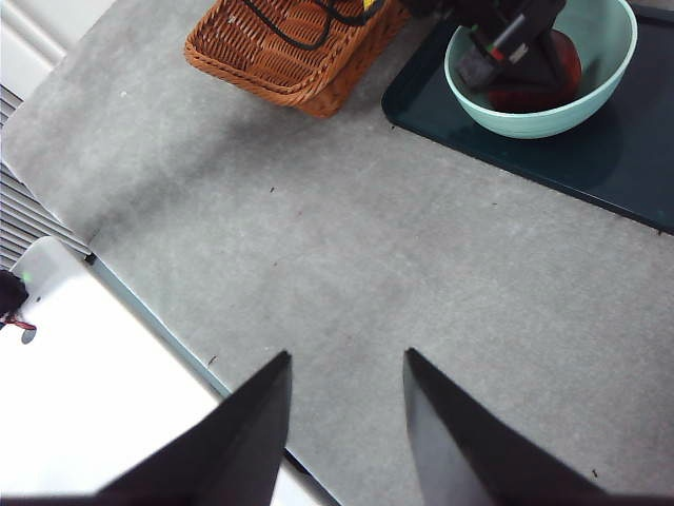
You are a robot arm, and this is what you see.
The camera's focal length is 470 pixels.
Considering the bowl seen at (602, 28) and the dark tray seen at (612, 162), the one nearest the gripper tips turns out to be the dark tray.
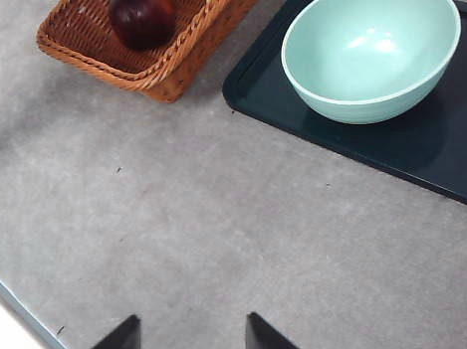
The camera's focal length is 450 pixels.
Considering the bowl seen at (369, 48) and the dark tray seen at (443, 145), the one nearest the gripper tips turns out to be the dark tray.
